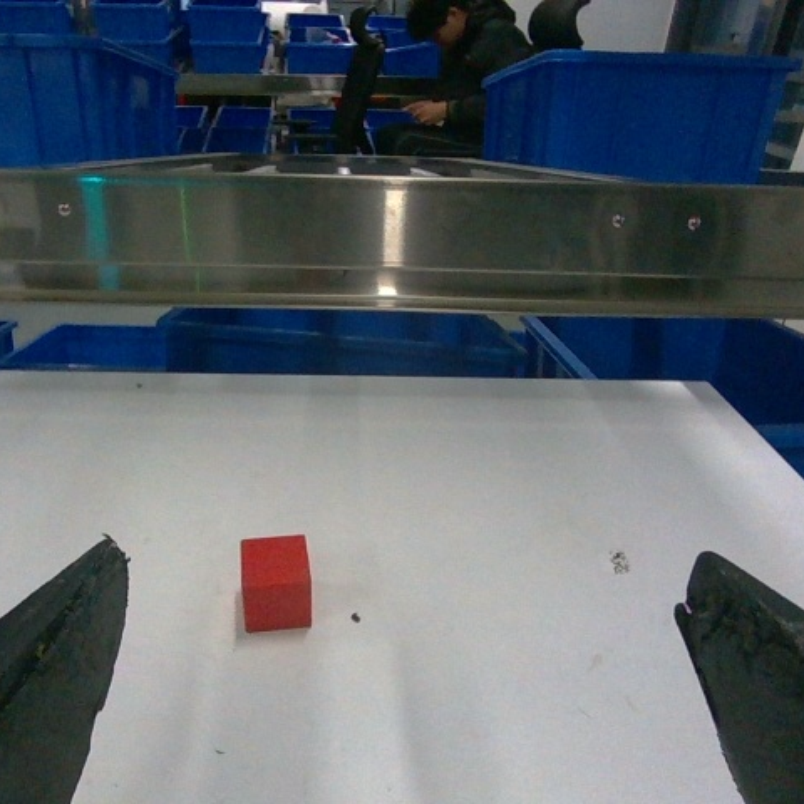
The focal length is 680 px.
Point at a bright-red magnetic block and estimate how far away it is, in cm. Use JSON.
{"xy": [275, 573], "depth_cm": 34.2}
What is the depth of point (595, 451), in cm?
51.2
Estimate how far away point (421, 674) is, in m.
0.33
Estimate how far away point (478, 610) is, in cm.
36.9
